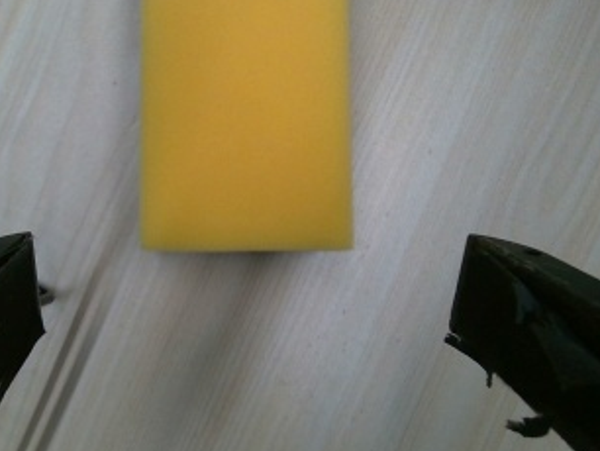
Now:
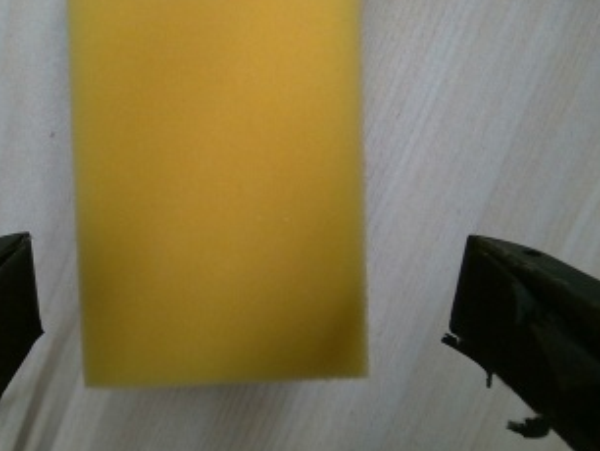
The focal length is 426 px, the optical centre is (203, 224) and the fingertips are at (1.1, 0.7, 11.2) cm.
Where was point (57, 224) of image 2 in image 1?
[115, 151]
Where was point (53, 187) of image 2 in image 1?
[113, 123]
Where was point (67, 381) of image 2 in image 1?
[115, 277]
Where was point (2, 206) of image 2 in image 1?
[73, 136]
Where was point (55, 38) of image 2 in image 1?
[121, 12]
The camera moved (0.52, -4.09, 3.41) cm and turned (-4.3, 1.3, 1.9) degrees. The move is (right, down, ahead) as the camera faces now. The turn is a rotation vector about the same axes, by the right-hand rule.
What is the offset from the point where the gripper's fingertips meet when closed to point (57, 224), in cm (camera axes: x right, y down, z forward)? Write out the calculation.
Same point in image 1: (115, 151)
Lens distortion: small
Corrected for the turn = (115, 151) rotated by (4.3, -1.3, -1.9) degrees = (100, 120)
Disparity in y = 120 - 224 = -104 px
Pixels from centre = 120 - 224 = -104 px
Depth = (focal length * move down - pixels from centre * move ahead) / disparity = (426 * (-4.09) - (-104) * 3.41) / (-104) = (-1742.34 - (-354.64)) / (-104) = -1387.7 / (-104) = 13.3 cm
Right of the camera = (x - centre x) * depth / focal length = (57 - 203) * 13.3 / 426 = -4.6 cm
Down from the camera = (y - centre y) * depth / focal length = (224 - 224) * 13.3 / 426 = 0.0 cm
Offset = (right, down, depth) - fingertips = (-4.6, 0.0, 13.3) - (1.1, 0.7, 11.2) = (-5.7, -0.7, 2.1) cm
Would the fingertips close on that exact spot? no
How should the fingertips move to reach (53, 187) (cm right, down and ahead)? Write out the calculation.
Same point in image 1: (113, 123)
Lens distortion: small
Corrected for the turn = (113, 123) rotated by (4.3, -1.3, -1.9) degrees = (97, 91)
Disparity in y = 91 - 187 = -96 px
Pixels from centre = 91 - 224 = -133 px
Depth = (focal length * move down - pixels from centre * move ahead) / disparity = (426 * (-4.09) - (-133) * 3.41) / (-96) = (-1742.34 - (-453.53)) / (-96) = -1288.81 / (-96) = 13.4 cm
Right of the camera = (x - centre x) * depth / focal length = (53 - 203) * 13.4 / 426 = -4.7 cm
Down from the camera = (y - centre y) * depth / focal length = (187 - 224) * 13.4 / 426 = -1.2 cm
Offset = (right, down, depth) - fingertips = (-4.7, -1.2, 13.4) - (1.1, 0.7, 11.2) = (-5.8, -1.9, 2.2) cm
Would the fingertips close on that exact spot? no
